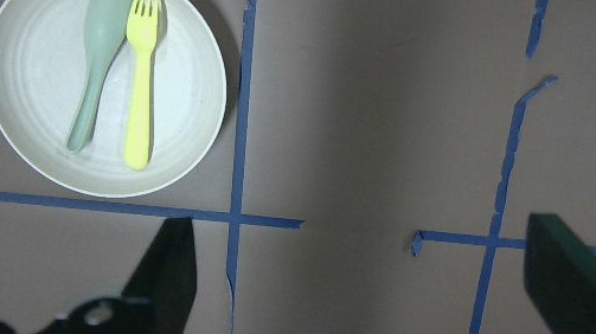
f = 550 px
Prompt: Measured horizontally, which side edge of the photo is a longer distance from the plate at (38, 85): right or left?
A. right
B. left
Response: A

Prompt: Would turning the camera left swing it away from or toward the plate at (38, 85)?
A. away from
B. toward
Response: B

